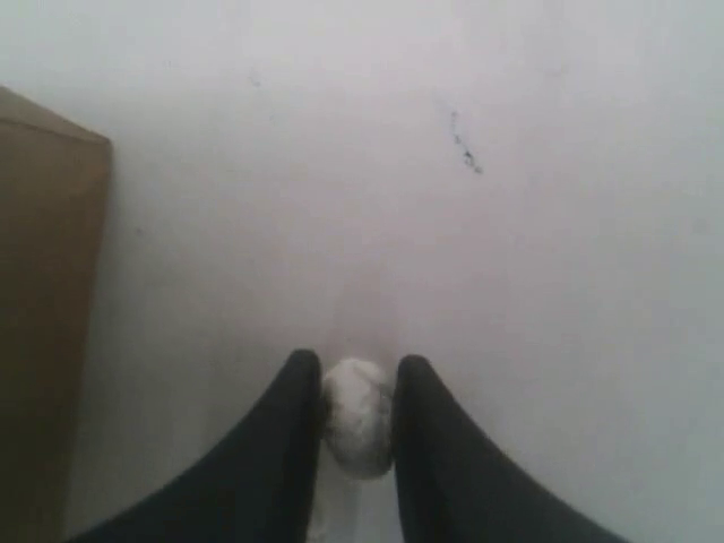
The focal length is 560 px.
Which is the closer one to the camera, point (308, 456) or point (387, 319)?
point (308, 456)

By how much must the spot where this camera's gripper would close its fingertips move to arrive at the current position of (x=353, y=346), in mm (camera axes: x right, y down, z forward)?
(-1, -9, 4)

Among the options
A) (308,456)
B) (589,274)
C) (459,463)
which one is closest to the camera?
(459,463)

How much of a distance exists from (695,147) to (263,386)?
0.352ft

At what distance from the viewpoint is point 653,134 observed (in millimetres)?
122

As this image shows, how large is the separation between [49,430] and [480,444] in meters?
0.090

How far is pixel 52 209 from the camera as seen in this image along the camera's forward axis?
111 mm

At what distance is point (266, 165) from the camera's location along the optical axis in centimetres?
13.0

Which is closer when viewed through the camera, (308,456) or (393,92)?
(308,456)

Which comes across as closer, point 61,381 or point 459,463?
point 459,463

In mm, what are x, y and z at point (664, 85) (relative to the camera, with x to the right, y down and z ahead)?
(66, -35, 122)

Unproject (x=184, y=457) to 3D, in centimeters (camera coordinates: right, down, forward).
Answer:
(-3.9, 4.7, 12.5)

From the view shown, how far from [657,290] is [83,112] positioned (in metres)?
0.137

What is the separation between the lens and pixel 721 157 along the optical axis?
0.120 metres

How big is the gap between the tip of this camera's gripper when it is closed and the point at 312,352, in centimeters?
1.4

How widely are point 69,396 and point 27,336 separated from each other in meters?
0.023

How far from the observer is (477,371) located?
0.121m

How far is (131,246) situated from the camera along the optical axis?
13.1cm

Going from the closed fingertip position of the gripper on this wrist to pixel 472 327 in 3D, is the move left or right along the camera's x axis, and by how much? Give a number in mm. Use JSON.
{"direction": "right", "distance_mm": 25}

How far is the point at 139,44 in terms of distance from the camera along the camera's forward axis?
0.136 meters

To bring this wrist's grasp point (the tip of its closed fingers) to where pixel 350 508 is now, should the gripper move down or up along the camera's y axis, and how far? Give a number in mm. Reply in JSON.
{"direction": "down", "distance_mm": 25}

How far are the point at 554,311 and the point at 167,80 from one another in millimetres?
104

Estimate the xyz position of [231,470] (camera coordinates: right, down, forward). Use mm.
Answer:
(-17, 29, 73)

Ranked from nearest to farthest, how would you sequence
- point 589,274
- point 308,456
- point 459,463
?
point 459,463 → point 308,456 → point 589,274

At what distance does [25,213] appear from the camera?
0.103m

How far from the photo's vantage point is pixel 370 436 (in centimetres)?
11.1

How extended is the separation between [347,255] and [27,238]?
6.3 centimetres
